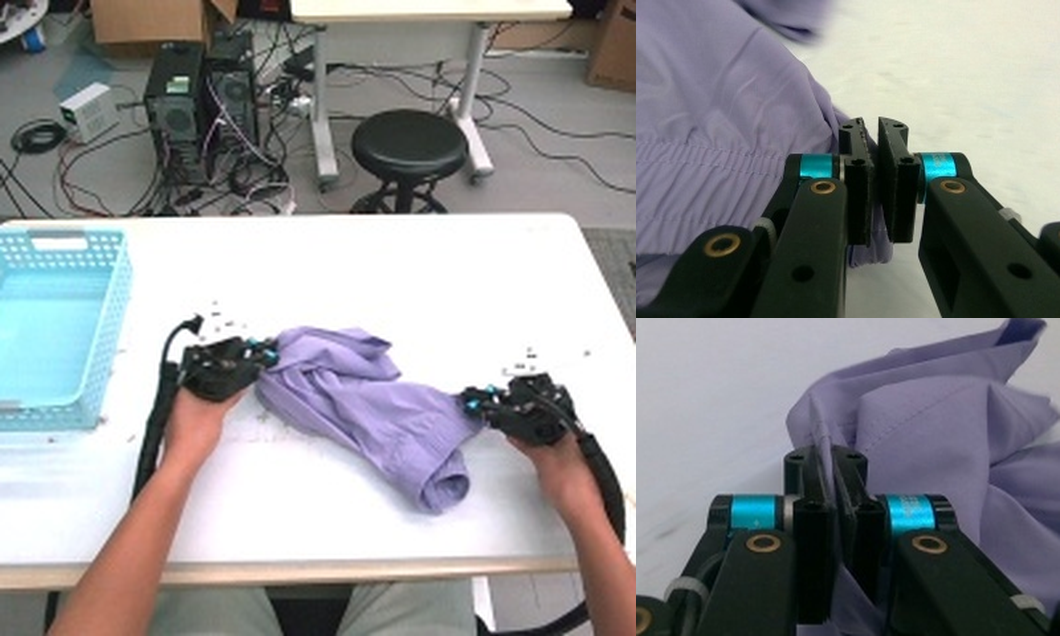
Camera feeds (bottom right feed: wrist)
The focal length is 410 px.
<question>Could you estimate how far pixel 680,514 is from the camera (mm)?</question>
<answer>Its depth is about 155 millimeters.</answer>
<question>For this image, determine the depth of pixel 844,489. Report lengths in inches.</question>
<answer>3.5 inches or so.</answer>
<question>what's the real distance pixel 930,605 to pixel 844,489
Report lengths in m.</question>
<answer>The distance is about 0.033 meters.</answer>
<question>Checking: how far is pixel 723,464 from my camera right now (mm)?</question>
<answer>Estimated at 176 millimeters.</answer>
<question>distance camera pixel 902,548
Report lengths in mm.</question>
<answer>Looks like 76 millimeters.</answer>
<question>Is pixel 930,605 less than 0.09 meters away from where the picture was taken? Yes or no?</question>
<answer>Yes.</answer>
